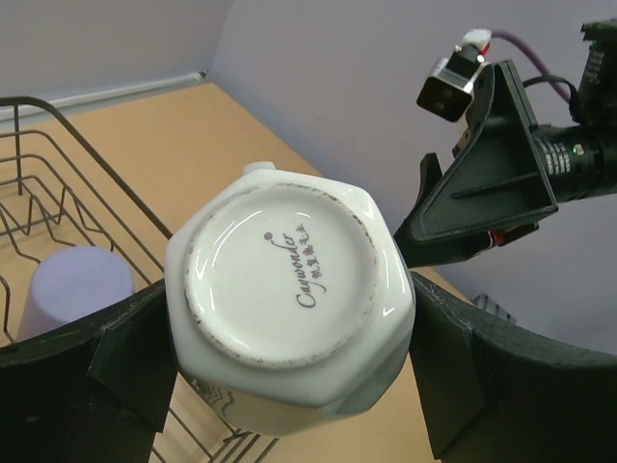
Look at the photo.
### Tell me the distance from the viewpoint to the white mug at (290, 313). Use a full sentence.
Looking through the camera, the white mug at (290, 313) is about 8.4 centimeters away.

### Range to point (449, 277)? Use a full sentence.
The camera depth at point (449, 277) is 76.3 centimeters.

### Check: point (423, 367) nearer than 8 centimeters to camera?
no

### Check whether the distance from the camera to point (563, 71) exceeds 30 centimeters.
yes

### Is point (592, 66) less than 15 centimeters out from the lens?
no

